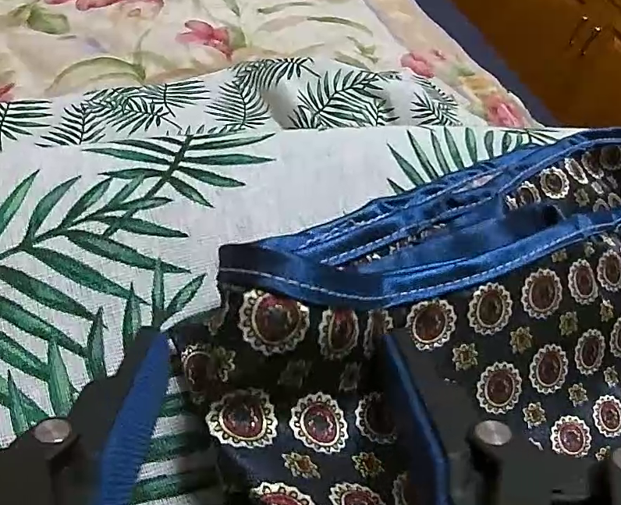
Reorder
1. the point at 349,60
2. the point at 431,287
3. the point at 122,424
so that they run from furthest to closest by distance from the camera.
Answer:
the point at 349,60
the point at 431,287
the point at 122,424

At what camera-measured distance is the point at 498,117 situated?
758 millimetres

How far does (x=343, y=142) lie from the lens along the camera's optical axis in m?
0.188

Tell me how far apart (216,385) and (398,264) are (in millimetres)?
56

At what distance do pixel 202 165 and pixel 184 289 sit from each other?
4.8 cm

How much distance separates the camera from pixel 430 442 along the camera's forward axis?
0.260 feet

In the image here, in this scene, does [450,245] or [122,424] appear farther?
[450,245]

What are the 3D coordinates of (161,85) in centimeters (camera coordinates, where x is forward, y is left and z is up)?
(54.5, 18.1, 20.4)

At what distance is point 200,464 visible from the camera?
0.107m

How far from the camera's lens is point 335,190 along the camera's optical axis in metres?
0.170

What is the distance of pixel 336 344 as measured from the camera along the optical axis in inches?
4.42

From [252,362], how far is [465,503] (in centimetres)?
5.8

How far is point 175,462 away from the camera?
0.106 metres

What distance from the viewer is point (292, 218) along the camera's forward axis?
15.7 centimetres

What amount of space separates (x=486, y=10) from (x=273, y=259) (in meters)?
1.685

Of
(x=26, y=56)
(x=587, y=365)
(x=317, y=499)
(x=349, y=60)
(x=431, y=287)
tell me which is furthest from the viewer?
(x=349, y=60)

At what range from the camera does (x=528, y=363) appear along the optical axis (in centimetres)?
13.9

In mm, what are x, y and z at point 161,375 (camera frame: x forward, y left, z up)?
(103, 33, -28)

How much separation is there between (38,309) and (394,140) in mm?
150

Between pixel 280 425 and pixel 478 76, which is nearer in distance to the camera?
pixel 280 425

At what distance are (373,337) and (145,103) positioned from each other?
1.603ft

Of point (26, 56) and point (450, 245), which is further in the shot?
point (26, 56)

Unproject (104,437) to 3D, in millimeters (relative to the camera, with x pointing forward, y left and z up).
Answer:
(75, 35, -33)
